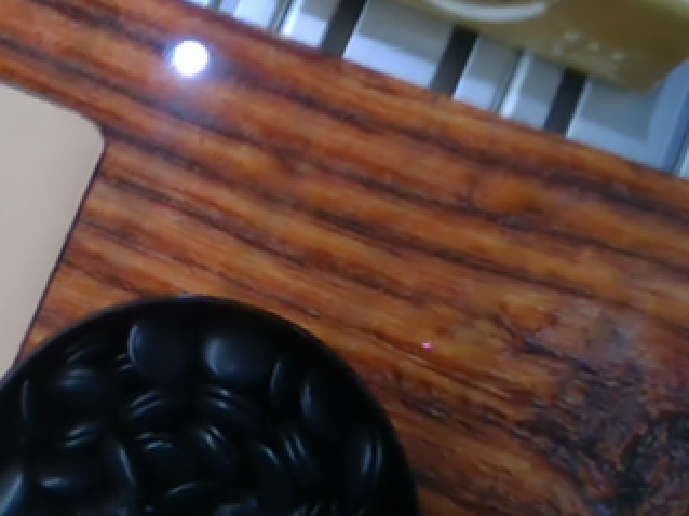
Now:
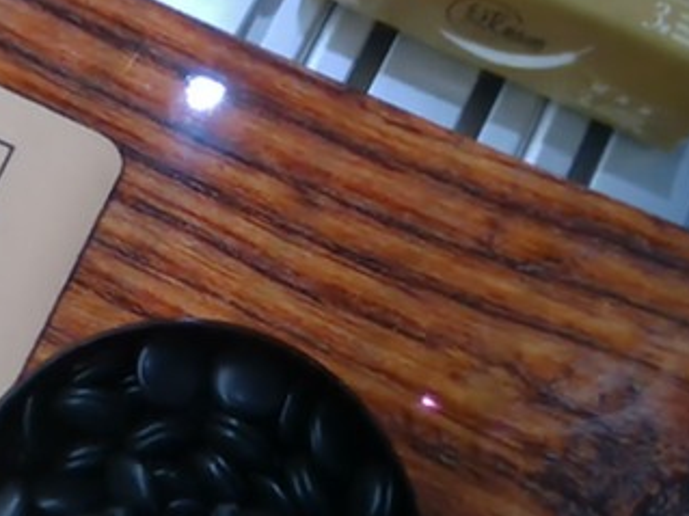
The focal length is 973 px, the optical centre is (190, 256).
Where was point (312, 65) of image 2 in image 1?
[286, 31]
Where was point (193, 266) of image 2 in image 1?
[180, 241]
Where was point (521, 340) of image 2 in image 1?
[505, 291]
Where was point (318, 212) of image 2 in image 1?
[300, 179]
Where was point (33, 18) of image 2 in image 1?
[5, 3]
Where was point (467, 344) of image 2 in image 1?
[452, 299]
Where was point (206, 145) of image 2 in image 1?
[185, 120]
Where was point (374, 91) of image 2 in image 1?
[350, 54]
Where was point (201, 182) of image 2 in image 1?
[183, 157]
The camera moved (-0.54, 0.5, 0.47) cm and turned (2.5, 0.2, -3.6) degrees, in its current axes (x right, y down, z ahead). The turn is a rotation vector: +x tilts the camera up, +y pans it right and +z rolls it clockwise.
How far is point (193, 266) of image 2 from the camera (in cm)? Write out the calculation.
In image 1: (180, 241)
Lens distortion: small
With the camera's turn undone = (180, 241) rotated by (-2.5, -0.2, 3.6) degrees = (176, 283)
Disparity in x = 176 − 193 = -17 px
Pixels from centre = 176 − 190 = -14 px
Depth = (focal length × move right − pixels from centre × move ahead) / disparity = (973 × (-0.54) − (-14) × 0.47) / (-17) = (-525.42 − (-6.58)) / (-17) = -518.84 / (-17) = 30.5 cm
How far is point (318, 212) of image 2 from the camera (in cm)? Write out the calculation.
In image 1: (300, 179)
Lens distortion: small
With the camera's turn undone = (300, 179) rotated by (-2.5, -0.2, 3.6) degrees = (300, 229)
Disparity in x = 300 − 318 = -18 px
Pixels from centre = 300 − 190 = 110 px
Depth = (focal length × move right − pixels from centre × move ahead) / disparity = (973 × (-0.54) − 110 × 0.47) / (-18) = (-525.42 − 51.7) / (-18) = -577.12 / (-18) = 32.1 cm
